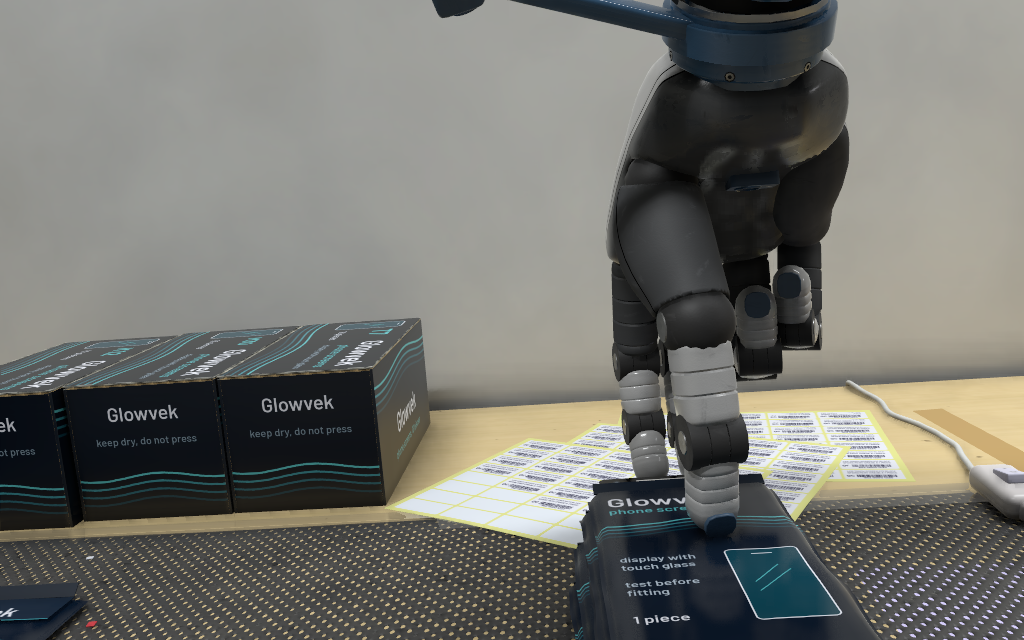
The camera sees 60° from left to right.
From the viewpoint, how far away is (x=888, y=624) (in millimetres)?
400

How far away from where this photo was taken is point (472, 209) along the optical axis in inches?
32.15

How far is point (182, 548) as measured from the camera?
0.55m

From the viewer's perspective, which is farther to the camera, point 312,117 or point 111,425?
point 312,117

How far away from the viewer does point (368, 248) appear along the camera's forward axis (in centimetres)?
82.8

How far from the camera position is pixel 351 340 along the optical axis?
2.252 feet

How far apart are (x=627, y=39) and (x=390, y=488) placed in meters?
0.44

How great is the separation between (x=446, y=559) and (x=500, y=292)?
363 millimetres

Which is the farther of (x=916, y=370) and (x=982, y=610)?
(x=916, y=370)

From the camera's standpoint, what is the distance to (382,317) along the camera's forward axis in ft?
2.75

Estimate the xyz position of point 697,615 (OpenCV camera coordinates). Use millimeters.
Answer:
(65, 104, 315)

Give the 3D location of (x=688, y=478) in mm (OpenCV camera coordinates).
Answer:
(74, 67, 376)

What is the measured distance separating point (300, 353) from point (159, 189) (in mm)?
290

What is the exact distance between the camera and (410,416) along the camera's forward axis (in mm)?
700

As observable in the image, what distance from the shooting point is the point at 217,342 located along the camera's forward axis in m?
0.72

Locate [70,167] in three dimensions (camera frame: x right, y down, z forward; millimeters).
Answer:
(-410, -142, 830)

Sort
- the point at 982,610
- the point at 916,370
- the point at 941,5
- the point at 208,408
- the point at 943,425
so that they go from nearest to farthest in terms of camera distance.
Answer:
the point at 982,610
the point at 208,408
the point at 943,425
the point at 941,5
the point at 916,370

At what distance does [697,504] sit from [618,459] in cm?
27.9

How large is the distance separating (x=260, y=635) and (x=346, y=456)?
0.564 ft

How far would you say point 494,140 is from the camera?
805 mm

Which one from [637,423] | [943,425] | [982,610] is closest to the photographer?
[982,610]

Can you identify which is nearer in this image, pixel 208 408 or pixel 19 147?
pixel 208 408

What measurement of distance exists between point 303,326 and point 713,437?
1.610ft
